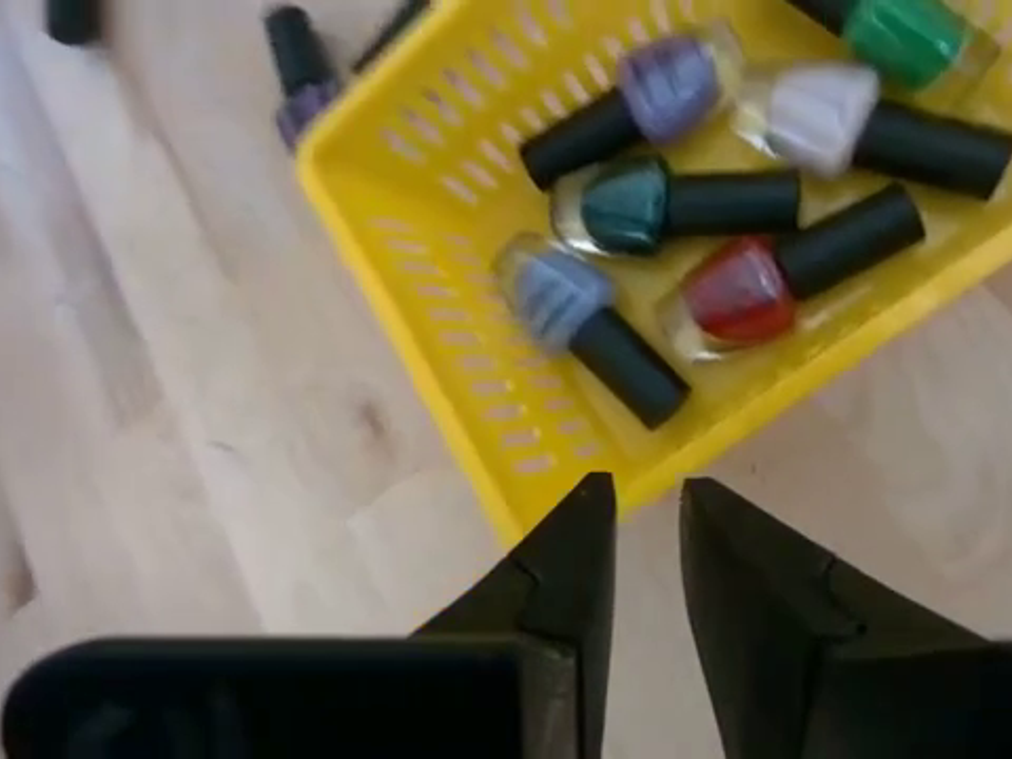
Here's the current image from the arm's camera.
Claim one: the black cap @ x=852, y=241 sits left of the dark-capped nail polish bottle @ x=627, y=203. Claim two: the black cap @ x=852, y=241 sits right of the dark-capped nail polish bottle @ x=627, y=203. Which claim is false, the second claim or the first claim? the first claim
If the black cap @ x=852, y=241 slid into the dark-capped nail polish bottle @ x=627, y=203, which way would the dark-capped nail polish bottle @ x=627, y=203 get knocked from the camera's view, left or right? left
